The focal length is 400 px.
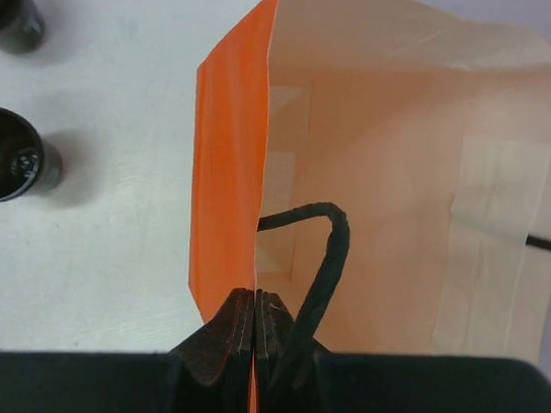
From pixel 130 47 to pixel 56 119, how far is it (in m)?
0.12

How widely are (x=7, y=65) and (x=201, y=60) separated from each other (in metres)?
0.22

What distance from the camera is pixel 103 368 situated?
0.03 m

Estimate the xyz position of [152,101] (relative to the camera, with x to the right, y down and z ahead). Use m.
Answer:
(-0.146, -0.125, 0.468)

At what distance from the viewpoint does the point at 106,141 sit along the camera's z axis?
1.511 ft

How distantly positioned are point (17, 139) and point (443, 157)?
0.40 metres

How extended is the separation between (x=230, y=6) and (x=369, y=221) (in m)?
0.32

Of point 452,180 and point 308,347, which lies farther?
point 452,180

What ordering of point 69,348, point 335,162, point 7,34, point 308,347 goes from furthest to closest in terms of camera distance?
point 7,34
point 335,162
point 308,347
point 69,348

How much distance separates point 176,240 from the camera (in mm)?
475

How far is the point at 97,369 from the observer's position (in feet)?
0.10

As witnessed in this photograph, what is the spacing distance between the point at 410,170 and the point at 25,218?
0.42 metres

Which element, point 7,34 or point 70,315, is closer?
point 7,34

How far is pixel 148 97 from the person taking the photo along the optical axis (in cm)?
46.7

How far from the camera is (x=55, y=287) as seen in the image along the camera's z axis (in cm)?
45.3

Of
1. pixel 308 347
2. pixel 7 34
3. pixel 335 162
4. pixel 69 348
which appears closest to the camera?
pixel 69 348

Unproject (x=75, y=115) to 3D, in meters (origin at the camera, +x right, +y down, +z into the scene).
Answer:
(-0.234, -0.106, 0.454)

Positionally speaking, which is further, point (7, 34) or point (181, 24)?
point (181, 24)

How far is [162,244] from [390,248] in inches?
10.52

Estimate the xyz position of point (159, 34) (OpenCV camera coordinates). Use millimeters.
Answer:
(-138, -204, 468)

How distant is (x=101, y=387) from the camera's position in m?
0.03

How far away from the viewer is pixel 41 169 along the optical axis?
1.173 feet

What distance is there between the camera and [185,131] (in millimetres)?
475
